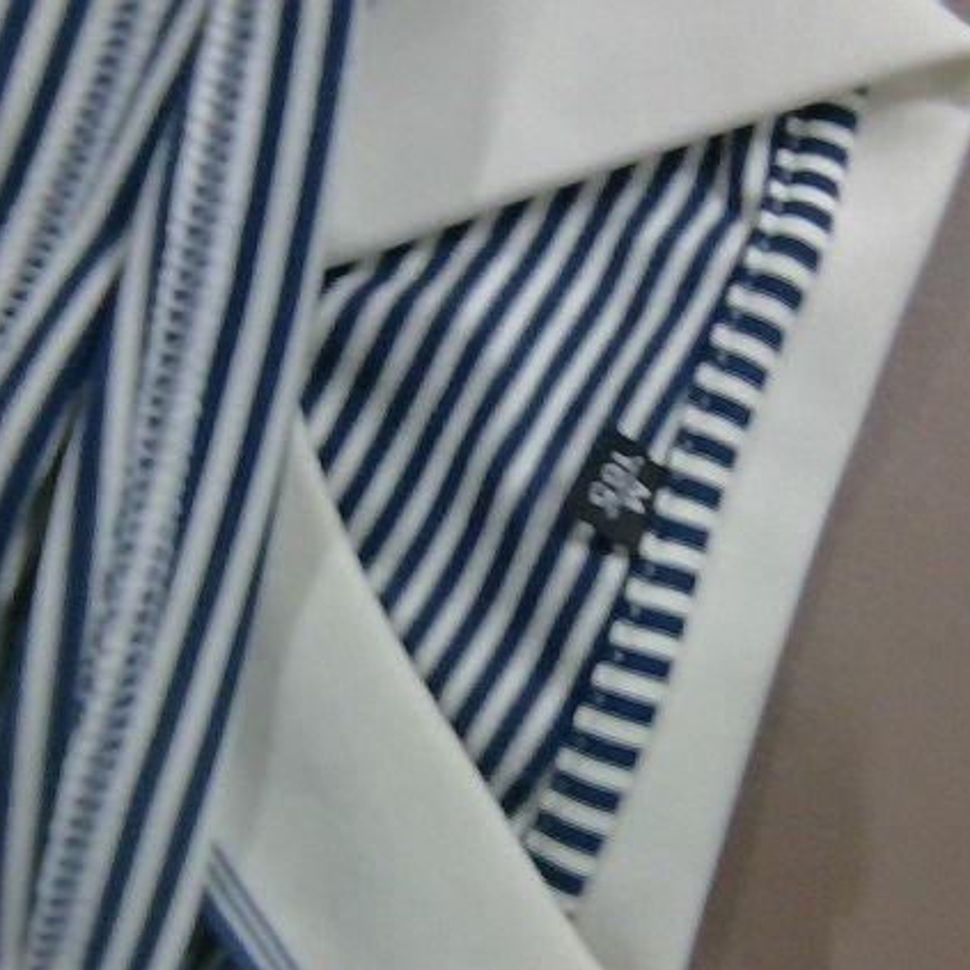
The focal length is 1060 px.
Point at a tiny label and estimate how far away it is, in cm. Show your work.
Position in the image: (611, 494)
Edges: (596, 531), (643, 447)
Size in the image = sqrt((643 - 596)^2 + (531 - 447)^2) = 96 px
Physical size: about 1.5 cm
Depth = focal length * physical size / size in the image = 1060 * 1.5 / 96 = 16.6 cm
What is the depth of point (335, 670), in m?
0.148
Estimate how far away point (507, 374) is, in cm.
15.8
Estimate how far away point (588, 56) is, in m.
0.161
